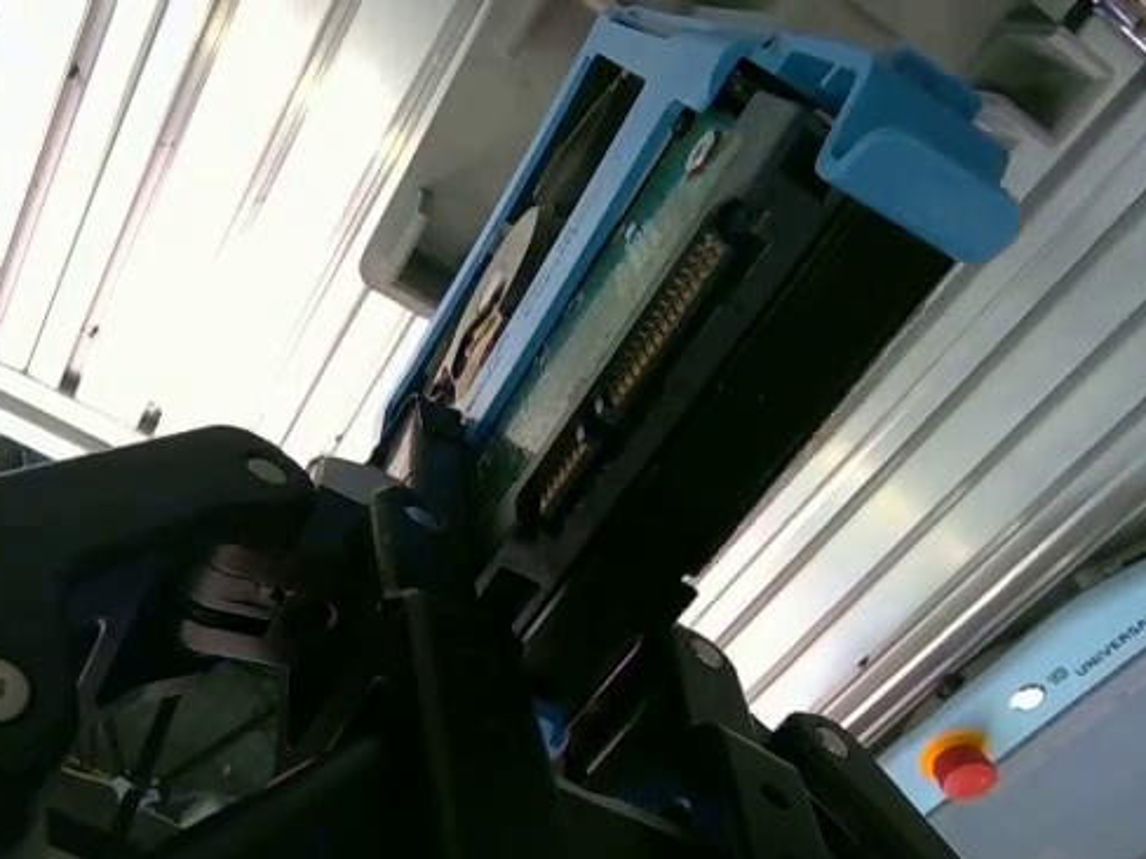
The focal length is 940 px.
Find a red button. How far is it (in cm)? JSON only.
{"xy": [964, 773], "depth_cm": 48.4}
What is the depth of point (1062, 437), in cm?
44.6
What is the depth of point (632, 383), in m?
0.106
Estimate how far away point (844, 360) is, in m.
0.099
